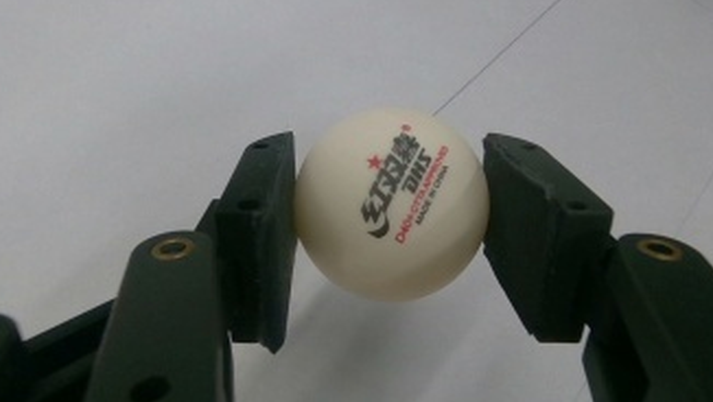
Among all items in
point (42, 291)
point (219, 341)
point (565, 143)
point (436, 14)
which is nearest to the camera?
point (219, 341)

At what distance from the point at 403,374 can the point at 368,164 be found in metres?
0.066

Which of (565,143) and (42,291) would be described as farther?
(565,143)

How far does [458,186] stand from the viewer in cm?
10.0

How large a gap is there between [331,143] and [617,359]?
0.068 meters

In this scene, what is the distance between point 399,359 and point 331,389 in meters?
0.021

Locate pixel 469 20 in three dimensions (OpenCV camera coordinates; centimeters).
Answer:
(4.8, -7.6, 20.2)

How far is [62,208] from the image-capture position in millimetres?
144

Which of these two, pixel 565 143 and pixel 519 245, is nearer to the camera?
pixel 519 245

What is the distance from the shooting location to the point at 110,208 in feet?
0.478

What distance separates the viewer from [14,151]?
15.1 cm

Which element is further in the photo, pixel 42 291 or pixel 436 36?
pixel 436 36

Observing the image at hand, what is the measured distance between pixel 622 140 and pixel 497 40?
0.209ft

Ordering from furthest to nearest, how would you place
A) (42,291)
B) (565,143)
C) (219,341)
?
(565,143), (42,291), (219,341)

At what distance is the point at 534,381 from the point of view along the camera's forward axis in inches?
5.31

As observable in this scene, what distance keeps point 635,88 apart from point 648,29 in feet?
0.127

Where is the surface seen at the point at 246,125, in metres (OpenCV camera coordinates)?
(-0.038, -0.026, 0.165)

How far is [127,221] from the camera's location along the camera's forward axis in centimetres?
14.4

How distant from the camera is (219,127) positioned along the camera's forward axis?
0.536 ft

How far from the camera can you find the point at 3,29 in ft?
0.572

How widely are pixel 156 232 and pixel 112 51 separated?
0.252 feet

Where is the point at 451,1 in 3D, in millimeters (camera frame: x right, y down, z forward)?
(41, -86, 206)

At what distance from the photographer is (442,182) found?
0.321ft
